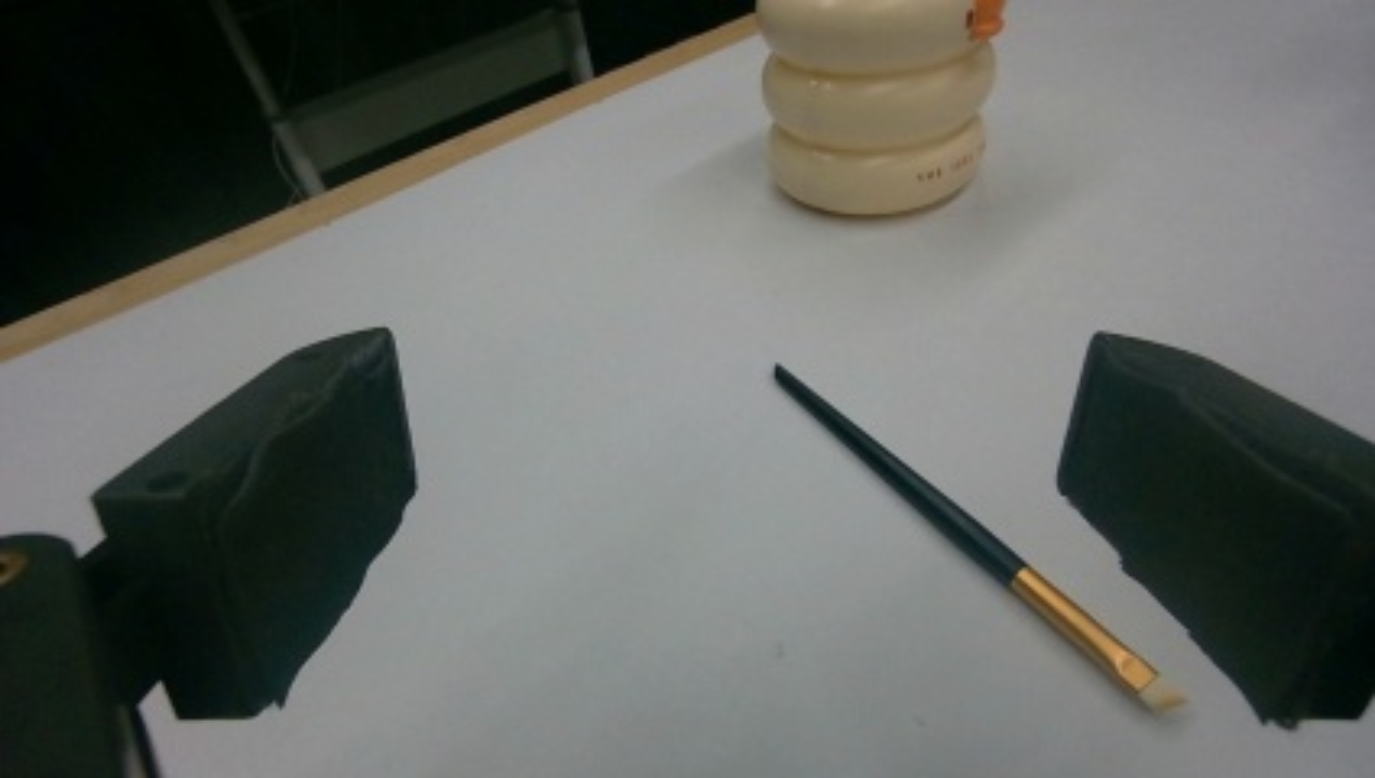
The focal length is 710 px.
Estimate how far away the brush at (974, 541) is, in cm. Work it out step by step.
Actual span ~ 14.5 cm
Opposite edges: (777, 377), (1173, 707)
Apparent span = sqrt((1173 - 777)**2 + (707 - 377)**2) = 515 px
Depth = focal length * actual span / apparent span = 710 * 14.5 / 515 = 20.0 cm
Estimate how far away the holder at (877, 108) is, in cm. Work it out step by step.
Actual span ~ 9.2 cm
Opposite edges: (766, 108), (980, 108)
Apparent span = 980 - 766 = 214 px
Depth = focal length * actual span / apparent span = 710 * 9.2 / 214 = 30.5 cm
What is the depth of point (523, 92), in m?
1.893
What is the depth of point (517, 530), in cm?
22.2
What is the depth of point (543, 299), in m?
0.319
